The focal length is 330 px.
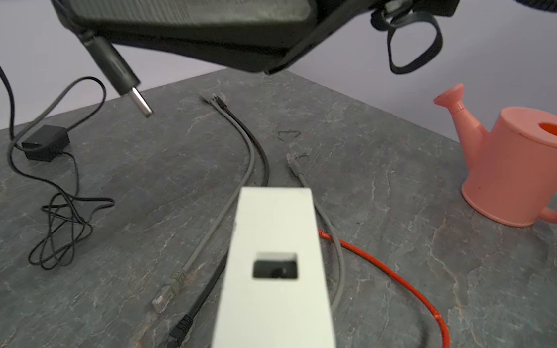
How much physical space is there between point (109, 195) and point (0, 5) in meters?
0.323

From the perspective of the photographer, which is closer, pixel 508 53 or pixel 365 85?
pixel 508 53

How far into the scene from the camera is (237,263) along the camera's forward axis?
0.078 m

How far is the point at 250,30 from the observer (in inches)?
4.53

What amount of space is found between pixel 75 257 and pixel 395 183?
0.421 metres

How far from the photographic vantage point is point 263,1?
0.112m

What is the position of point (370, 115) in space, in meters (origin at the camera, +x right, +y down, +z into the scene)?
(0.181, -0.109, 0.675)

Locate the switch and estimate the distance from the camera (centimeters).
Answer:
[273,342], 6.2 centimeters

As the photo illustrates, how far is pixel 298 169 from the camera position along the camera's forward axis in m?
0.499

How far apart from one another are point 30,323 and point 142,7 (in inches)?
11.68

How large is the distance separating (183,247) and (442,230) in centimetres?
31.9

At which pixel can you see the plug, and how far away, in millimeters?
[136, 94], 115 millimeters

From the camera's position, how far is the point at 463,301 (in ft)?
1.157

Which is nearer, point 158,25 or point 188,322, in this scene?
point 158,25

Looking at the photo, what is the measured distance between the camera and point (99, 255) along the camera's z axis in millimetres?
341

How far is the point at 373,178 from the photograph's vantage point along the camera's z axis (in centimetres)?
50.6

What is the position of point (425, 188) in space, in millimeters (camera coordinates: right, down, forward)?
(213, 19, 500)

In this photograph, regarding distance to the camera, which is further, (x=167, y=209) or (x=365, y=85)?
(x=365, y=85)

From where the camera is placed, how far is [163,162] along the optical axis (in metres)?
0.477
